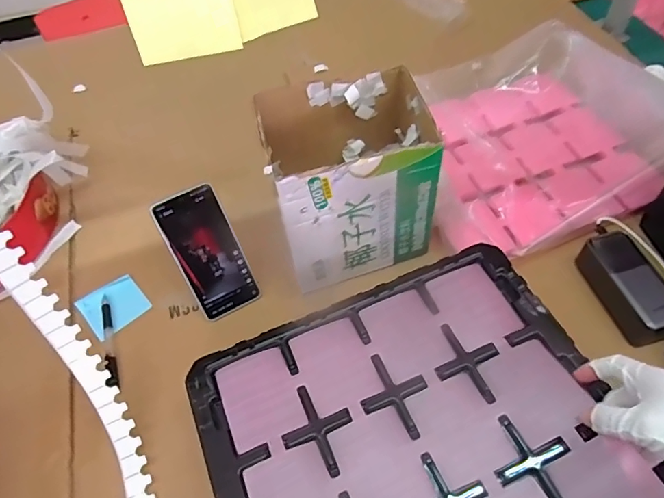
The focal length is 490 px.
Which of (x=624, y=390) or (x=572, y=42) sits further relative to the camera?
(x=572, y=42)

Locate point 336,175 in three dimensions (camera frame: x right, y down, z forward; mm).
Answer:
(5, -75, 492)

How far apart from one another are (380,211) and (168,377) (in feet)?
1.05

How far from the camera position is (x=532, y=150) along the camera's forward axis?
2.383ft

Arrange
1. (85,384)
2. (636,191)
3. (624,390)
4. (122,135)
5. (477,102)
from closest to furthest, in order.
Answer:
(624,390), (85,384), (636,191), (477,102), (122,135)

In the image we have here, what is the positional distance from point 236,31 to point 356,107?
0.820 ft

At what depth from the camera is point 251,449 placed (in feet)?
1.50

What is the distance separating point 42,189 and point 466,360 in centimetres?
65.4

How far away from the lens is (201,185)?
0.58m

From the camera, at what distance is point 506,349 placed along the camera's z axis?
0.49 meters

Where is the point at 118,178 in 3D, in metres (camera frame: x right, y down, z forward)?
(-0.354, -0.116, 0.806)

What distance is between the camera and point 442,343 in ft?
1.67

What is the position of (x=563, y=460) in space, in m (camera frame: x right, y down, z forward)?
(0.202, 0.185, 0.425)

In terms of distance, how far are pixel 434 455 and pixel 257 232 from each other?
1.130ft

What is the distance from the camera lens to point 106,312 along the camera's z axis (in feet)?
2.11

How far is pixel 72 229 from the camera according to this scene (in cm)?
73.2

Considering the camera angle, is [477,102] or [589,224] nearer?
[589,224]

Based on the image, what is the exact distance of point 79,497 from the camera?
0.52 metres

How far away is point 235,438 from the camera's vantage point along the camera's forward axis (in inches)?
18.37

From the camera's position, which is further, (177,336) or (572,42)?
(572,42)

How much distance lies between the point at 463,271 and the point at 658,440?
244mm

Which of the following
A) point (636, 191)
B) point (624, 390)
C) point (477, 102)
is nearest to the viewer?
point (624, 390)

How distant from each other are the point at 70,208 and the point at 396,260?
51.3cm
